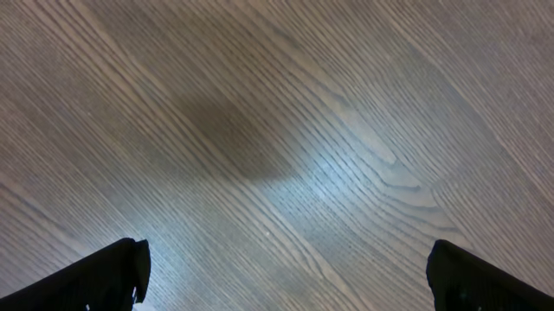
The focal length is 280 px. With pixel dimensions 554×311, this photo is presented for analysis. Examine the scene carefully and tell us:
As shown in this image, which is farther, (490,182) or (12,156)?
(490,182)

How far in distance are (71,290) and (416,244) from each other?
0.994ft

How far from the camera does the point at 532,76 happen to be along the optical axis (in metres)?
0.280

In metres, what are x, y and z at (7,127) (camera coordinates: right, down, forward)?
(-0.248, -0.027, 0.255)

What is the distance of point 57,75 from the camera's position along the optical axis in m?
0.253

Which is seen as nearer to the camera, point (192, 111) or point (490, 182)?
point (192, 111)

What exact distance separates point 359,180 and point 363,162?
19mm

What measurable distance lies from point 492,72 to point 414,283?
23.1 centimetres

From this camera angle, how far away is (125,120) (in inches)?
10.27

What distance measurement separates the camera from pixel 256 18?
25.9cm

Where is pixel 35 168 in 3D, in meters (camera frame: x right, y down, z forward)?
(-0.228, 0.011, 0.260)

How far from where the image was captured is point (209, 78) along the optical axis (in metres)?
0.262

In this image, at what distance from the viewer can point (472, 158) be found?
28.6 centimetres

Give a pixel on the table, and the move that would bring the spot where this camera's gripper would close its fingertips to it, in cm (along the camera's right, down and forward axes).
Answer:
(302,130), offset (2.4, -5.9, 17.7)

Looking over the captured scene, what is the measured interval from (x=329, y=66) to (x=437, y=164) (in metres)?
0.149

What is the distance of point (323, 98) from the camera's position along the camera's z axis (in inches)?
10.65

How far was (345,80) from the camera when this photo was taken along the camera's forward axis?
0.270m
